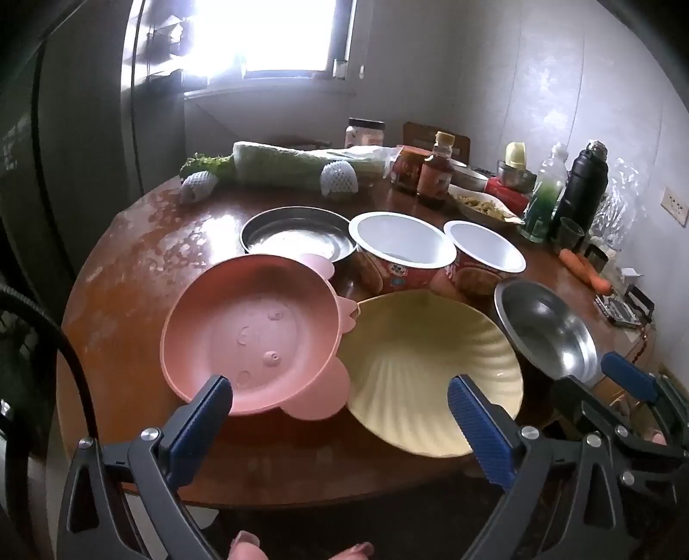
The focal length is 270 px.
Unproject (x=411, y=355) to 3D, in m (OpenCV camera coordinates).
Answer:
(0.056, 0.044, 0.207)

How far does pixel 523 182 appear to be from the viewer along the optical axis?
18.63 inches

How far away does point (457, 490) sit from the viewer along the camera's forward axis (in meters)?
0.14

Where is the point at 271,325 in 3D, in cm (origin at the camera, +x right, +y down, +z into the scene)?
(-5.7, 1.9, 20.9)

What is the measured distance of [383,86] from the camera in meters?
1.09

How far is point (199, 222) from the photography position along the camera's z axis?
0.34 metres

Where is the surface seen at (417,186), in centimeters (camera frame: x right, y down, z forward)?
(15.2, -23.0, 48.0)

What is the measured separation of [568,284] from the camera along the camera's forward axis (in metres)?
0.35

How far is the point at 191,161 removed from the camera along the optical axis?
0.39m

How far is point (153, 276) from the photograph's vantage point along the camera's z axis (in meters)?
0.24

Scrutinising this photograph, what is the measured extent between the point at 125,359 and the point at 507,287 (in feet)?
1.18

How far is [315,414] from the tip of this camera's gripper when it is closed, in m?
0.03

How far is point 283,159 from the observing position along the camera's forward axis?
0.41 meters

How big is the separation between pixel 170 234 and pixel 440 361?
37.0 cm

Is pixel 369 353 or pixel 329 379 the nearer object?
pixel 329 379

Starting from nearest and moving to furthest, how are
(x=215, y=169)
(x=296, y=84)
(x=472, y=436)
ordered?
(x=472, y=436) → (x=215, y=169) → (x=296, y=84)

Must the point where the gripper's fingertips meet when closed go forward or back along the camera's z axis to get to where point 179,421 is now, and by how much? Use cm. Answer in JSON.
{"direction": "back", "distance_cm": 6.1}

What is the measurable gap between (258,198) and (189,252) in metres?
0.18

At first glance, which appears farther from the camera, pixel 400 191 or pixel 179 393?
pixel 400 191

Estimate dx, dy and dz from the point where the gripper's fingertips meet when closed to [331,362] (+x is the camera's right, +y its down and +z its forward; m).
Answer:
(-0.006, 0.003, 0.028)

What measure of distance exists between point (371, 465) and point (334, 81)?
60.85 inches

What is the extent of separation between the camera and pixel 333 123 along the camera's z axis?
1.20 meters

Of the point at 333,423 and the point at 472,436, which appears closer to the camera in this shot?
the point at 472,436

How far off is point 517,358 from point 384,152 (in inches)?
16.96

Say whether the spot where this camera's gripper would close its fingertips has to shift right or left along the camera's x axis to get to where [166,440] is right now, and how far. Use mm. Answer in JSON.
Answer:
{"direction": "left", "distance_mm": 53}

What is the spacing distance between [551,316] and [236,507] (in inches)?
13.72

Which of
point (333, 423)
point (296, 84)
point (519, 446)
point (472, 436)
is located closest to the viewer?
point (519, 446)
